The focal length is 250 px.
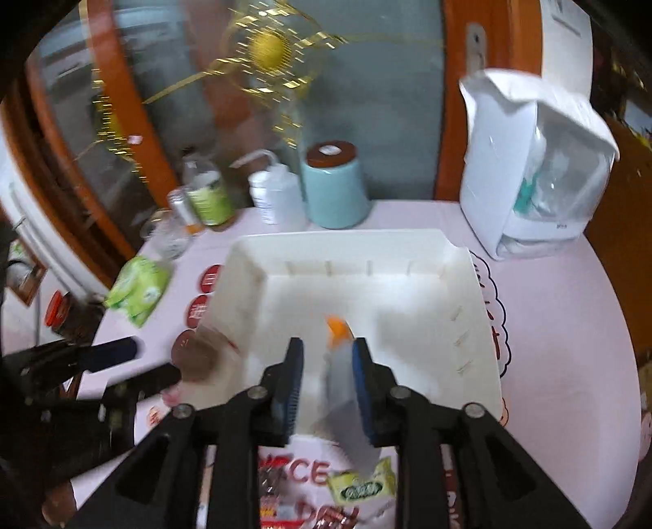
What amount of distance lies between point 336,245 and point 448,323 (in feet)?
0.619

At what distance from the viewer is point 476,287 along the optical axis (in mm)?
241

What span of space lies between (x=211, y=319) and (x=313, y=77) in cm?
41.7

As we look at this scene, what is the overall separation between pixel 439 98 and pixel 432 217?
23.7 cm

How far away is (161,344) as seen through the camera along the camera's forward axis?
1.141 feet

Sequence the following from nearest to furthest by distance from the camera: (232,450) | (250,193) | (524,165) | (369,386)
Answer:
(232,450)
(369,386)
(524,165)
(250,193)

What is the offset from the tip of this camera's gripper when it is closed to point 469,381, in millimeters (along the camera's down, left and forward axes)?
(78, -159, 101)

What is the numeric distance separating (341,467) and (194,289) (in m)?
0.375

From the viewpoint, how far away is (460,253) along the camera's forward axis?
28.9 centimetres

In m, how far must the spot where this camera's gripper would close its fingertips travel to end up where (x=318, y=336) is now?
0.203

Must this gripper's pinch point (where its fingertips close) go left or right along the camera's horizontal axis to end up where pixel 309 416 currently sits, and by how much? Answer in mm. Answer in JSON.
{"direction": "left", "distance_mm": 21}

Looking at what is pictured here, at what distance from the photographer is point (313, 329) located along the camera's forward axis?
33.5cm

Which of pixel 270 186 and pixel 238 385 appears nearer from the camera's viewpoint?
pixel 238 385

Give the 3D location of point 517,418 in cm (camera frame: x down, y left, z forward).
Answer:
(17.6, -24.3, 21.0)

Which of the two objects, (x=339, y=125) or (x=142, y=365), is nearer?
(x=142, y=365)

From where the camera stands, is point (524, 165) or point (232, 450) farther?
point (524, 165)

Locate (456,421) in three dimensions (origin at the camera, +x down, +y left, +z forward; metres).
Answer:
(0.044, -0.040, 0.061)

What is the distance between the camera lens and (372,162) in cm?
46.3

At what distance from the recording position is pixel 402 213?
1.494ft

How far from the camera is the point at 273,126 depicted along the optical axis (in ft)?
1.338

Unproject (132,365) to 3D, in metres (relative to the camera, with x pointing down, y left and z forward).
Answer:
(0.153, 0.348, 0.327)

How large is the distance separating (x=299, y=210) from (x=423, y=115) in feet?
0.981

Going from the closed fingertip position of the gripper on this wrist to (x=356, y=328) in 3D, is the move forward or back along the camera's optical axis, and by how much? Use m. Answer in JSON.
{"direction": "forward", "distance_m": 0.198}

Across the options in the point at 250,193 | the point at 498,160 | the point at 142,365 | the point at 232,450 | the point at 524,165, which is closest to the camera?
the point at 232,450

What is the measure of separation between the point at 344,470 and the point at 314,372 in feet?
0.425

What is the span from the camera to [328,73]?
317 mm

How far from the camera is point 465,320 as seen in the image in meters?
0.267
